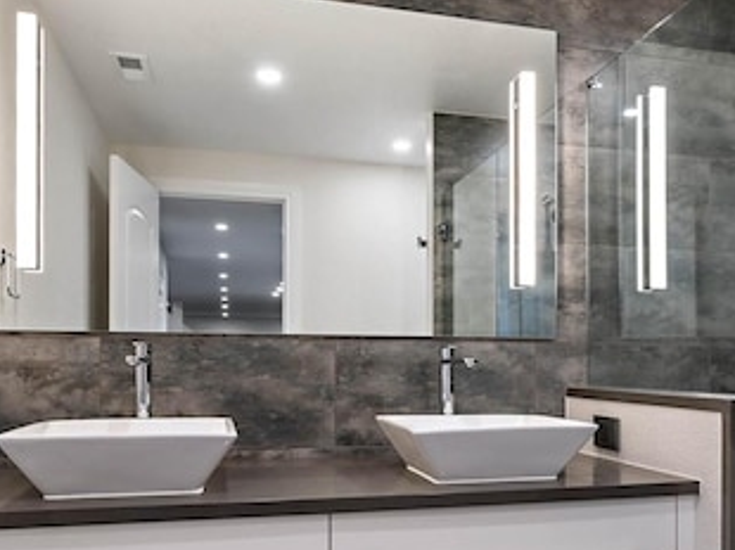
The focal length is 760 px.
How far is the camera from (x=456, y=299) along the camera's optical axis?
2.31 m

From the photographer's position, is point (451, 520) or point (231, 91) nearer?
point (451, 520)

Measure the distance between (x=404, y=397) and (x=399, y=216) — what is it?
54 cm

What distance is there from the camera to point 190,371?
216cm

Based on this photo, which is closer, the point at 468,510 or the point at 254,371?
the point at 468,510

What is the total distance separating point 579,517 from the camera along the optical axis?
1597 mm

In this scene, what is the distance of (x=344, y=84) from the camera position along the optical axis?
2.33 meters

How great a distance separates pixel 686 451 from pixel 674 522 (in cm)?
17

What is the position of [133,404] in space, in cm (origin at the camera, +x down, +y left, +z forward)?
(36, 63, 212)

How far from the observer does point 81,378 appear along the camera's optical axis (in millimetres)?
2110

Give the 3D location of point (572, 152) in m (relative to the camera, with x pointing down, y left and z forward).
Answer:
(-0.40, -0.68, 2.48)

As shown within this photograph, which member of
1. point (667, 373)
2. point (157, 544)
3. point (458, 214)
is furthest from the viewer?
point (458, 214)

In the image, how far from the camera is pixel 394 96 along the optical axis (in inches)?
92.6

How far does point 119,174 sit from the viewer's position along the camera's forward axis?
2220 millimetres

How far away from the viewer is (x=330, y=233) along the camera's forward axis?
7.45ft

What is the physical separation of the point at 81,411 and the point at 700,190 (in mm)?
1798

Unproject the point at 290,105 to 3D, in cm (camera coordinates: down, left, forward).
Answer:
(-48, 21, 229)

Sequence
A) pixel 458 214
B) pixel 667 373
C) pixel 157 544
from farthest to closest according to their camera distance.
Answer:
pixel 458 214
pixel 667 373
pixel 157 544

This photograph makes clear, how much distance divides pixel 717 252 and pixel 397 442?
997 mm

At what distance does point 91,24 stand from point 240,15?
1.31 ft

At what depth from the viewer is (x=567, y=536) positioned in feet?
5.22

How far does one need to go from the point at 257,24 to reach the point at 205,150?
1.29 feet

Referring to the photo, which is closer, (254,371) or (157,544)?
(157,544)
